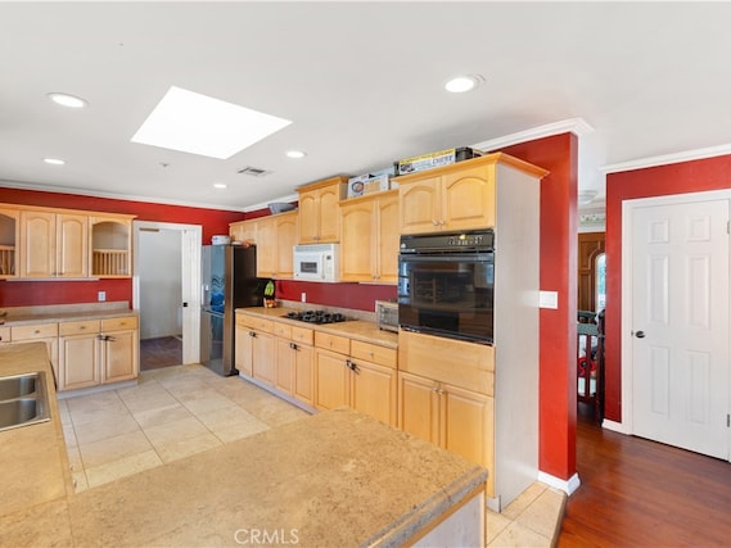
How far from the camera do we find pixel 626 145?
116 inches

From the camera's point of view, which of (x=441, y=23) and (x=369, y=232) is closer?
(x=441, y=23)

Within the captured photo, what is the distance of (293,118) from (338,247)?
159 cm

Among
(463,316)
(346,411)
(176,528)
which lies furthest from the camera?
(463,316)

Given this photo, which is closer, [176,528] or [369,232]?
[176,528]

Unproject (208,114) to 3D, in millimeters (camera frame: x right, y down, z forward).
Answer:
(-1036, -1050, 2505)

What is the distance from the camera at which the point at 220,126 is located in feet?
8.82

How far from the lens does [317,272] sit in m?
3.97

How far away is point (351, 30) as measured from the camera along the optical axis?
1.51 meters

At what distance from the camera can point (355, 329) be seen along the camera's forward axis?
11.7ft

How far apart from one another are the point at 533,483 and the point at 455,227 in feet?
5.83

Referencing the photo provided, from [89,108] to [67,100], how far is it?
0.12m

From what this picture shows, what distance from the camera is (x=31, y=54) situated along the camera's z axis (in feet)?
5.35

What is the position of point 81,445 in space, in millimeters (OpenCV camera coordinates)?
(-2304, 1396, 3035)

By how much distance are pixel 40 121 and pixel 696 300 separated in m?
4.93

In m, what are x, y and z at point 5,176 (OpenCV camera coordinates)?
(-3.69, -1.00, 3.80)

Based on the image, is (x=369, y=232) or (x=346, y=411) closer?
(x=346, y=411)

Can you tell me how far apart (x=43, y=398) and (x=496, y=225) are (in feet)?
8.10

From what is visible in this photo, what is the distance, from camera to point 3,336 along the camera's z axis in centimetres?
365

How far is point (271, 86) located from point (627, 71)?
170cm

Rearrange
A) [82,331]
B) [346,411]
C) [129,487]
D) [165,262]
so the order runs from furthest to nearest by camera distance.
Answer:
1. [165,262]
2. [82,331]
3. [346,411]
4. [129,487]

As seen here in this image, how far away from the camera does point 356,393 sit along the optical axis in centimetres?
322

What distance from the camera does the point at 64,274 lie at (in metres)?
4.21
